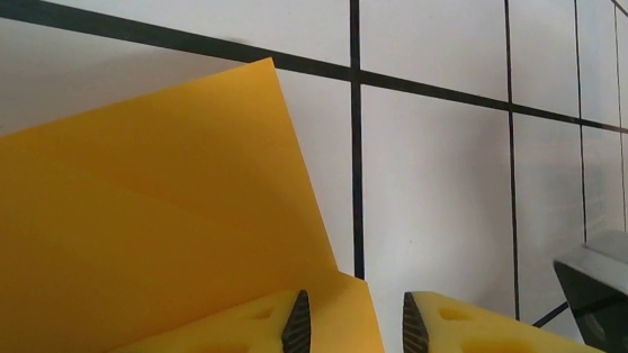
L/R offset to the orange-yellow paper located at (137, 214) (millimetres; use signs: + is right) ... -38
